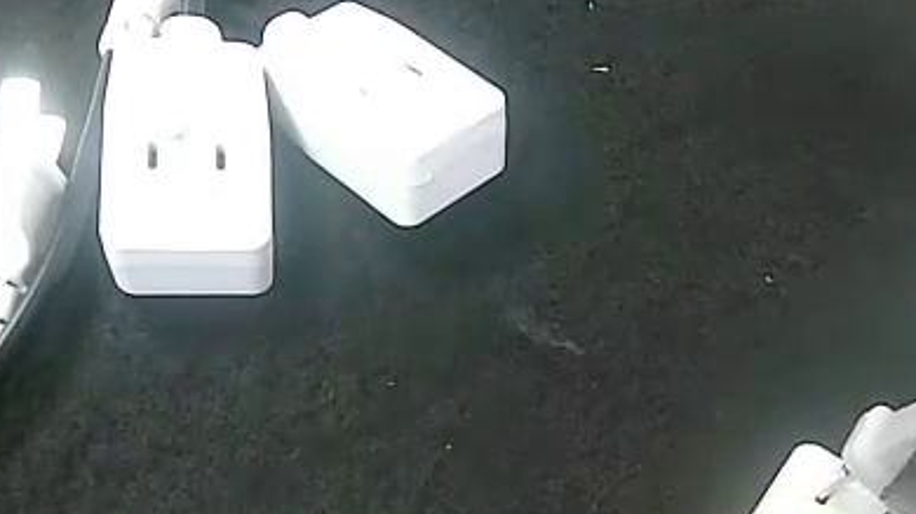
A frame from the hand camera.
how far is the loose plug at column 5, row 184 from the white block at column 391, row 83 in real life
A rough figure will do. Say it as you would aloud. three inches
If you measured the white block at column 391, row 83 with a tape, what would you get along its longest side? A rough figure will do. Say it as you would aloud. two inches
